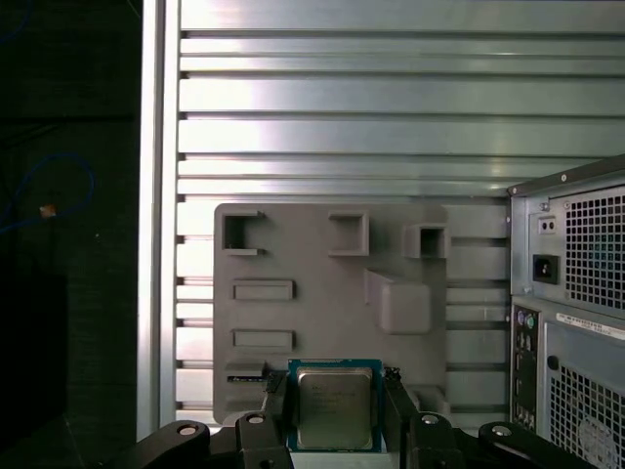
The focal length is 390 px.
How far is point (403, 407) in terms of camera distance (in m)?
0.124

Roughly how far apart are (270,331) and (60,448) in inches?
50.51

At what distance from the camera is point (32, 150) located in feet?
4.021

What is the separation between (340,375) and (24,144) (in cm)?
146.9

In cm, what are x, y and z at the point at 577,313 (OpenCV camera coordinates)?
(18.9, 5.3, 27.3)

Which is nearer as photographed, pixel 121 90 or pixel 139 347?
pixel 139 347

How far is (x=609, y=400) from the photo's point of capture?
23.7cm

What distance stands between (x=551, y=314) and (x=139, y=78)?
131.5 centimetres

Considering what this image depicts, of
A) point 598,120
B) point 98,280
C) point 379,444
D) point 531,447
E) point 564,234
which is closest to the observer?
point 531,447

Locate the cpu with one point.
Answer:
[336, 403]

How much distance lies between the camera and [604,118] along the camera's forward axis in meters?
0.368

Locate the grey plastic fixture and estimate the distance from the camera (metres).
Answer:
(322, 283), 0.362 metres

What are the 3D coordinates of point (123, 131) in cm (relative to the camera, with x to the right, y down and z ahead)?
(-60.5, -34.4, 122.4)

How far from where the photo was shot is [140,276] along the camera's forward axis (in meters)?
0.371

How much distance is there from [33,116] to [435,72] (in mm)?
1344

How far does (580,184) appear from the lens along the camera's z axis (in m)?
0.278

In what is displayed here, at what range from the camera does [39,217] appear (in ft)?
4.010

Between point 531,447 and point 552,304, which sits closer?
point 531,447

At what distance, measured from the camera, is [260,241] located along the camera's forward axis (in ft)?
1.195
